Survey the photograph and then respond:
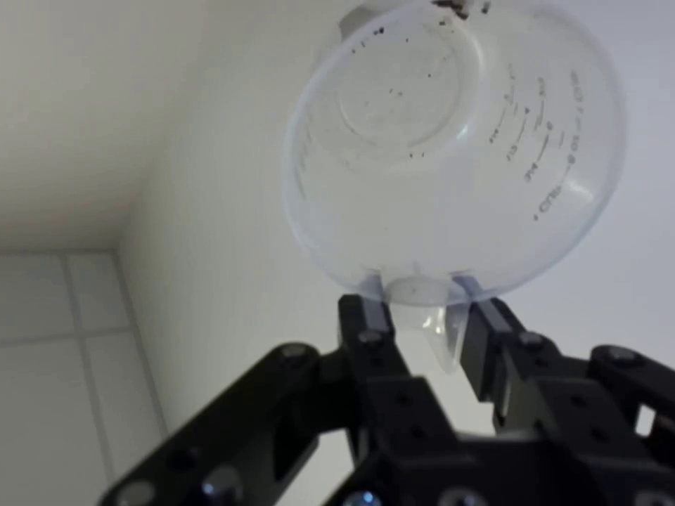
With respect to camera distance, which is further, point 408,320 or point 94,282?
point 94,282

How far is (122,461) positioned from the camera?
0.995 meters

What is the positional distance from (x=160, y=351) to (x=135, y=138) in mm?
439

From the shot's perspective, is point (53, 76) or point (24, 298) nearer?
point (53, 76)

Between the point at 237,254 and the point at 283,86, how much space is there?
27.1cm

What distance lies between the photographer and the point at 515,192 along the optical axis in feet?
0.549

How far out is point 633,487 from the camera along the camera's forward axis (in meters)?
0.076

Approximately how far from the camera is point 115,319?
3.790 feet

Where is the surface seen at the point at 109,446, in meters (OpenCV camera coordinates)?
(-0.448, 0.381, 0.999)

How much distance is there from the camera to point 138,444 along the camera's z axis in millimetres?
1026

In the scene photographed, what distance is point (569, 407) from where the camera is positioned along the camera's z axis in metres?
0.096

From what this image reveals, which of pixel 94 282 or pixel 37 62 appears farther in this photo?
pixel 94 282

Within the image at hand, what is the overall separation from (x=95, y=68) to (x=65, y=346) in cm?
57.6

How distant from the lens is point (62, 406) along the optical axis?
0.999m

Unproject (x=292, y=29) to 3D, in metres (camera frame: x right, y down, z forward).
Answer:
(-0.060, -0.297, 0.686)

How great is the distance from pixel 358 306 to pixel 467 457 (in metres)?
0.071

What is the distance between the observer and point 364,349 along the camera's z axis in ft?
0.402

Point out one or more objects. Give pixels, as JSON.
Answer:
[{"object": "clear measuring cup", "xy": [462, 166]}]
